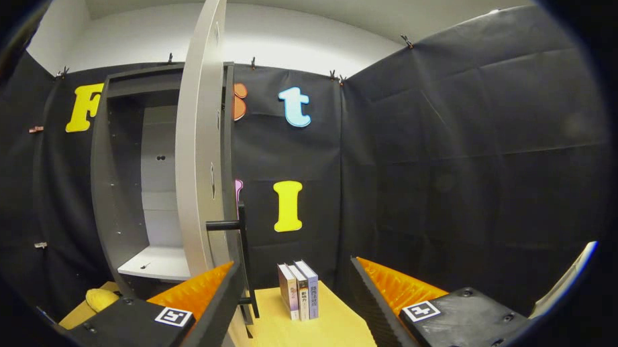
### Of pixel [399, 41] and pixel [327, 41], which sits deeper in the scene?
pixel [399, 41]

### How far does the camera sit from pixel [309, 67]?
1.33 meters

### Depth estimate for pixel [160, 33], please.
0.82 meters

